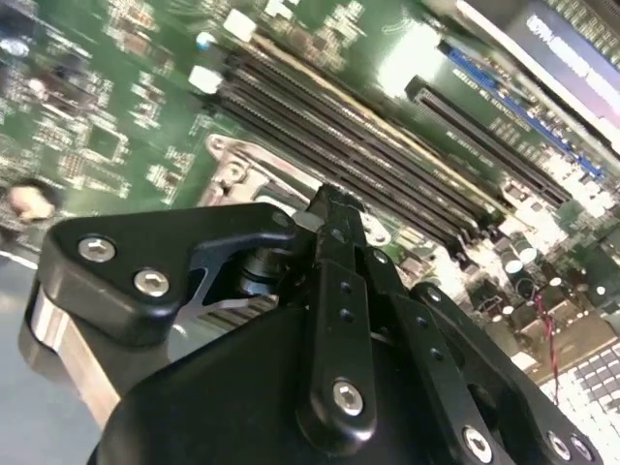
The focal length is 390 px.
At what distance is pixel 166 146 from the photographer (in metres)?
0.179

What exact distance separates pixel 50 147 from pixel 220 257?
14.3 cm

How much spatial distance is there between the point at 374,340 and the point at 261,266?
0.120 ft

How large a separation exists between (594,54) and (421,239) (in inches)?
4.98

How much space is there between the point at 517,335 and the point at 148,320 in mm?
217

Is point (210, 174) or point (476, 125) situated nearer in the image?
point (476, 125)

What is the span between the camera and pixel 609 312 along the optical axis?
0.193 meters

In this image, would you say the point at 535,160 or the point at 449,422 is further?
the point at 535,160

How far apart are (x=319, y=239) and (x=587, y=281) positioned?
0.579 ft

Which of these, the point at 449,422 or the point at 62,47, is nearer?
the point at 449,422

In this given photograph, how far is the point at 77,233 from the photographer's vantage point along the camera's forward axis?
7.1cm

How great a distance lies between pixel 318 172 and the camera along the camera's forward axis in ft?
0.594

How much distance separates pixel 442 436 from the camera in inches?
2.51

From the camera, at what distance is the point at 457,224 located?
19.3 cm

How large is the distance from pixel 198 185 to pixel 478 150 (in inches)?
5.16

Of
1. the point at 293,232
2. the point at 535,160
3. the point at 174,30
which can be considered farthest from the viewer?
the point at 535,160

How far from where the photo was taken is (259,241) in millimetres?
101

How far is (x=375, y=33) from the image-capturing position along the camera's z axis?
14.8cm

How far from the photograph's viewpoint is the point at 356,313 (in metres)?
0.084

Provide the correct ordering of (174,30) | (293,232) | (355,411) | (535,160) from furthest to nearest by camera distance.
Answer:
(535,160) → (174,30) → (293,232) → (355,411)

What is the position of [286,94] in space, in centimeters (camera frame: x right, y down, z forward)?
(-0.9, -5.7, 15.9)

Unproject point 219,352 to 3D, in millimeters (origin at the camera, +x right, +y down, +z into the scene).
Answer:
(-16, 21, 68)

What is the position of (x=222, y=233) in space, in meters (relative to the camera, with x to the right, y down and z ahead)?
(-0.021, 0.001, 0.093)
